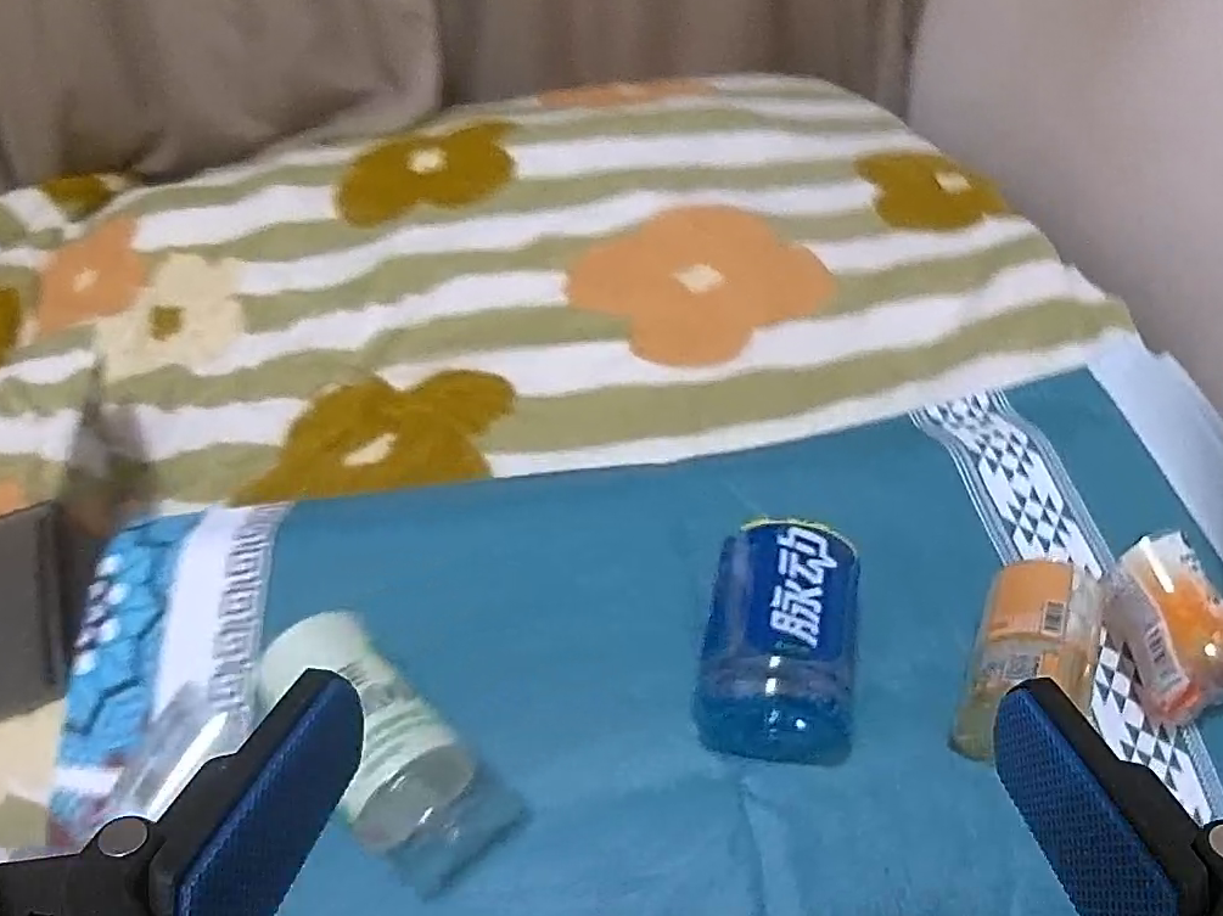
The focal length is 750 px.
Can the camera see the blue cup right now? Format: JSON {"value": true}
